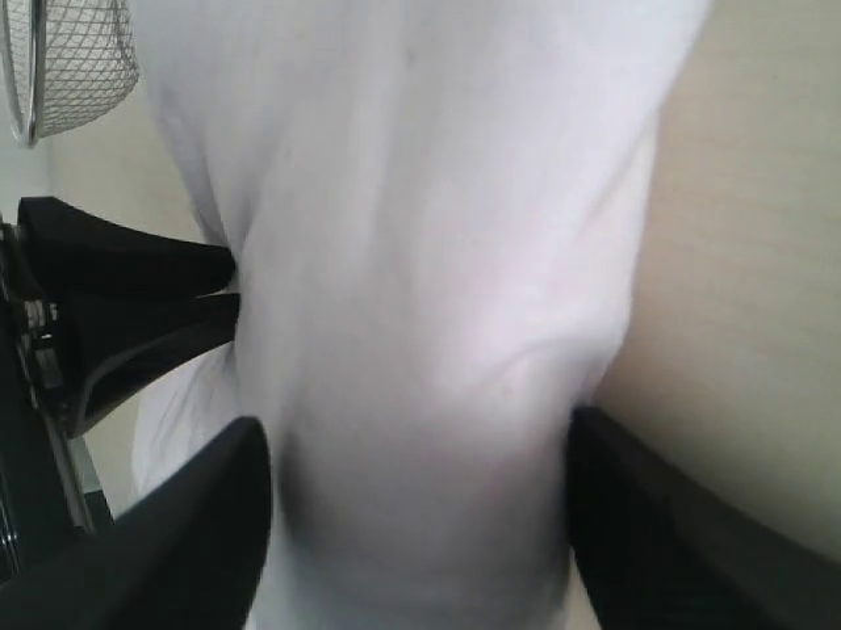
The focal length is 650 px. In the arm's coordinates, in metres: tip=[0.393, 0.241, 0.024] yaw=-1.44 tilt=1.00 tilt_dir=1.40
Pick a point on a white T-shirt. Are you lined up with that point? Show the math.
White T-shirt: at (435, 196)
Spot straight below the gripper: (427, 468)
Error right in the picture ≈ 0.008 m
Error up in the picture ≈ 0.049 m
Picture right, in the arm's axes = (cos(yaw), sin(yaw)) = (cos(-1.44), sin(-1.44)) = (0.130, -0.991)
Picture up, in the arm's axes = (-sin(yaw), cos(yaw)) = (0.991, 0.130)
Move = error right × picture right + error up × picture up = 0.008 × (0.130, -0.991) + 0.049 × (0.991, 0.130) = (0.050, -0.002) m
Goal = tip + move = (0.393, 0.241) + (0.050, -0.002) = (0.443, 0.239) m
Distance to move = √(0.050² + (-0.002)²) = 0.050 m
Lined up (within 0.02 m)? 0.050 ≥ 0.02, so no
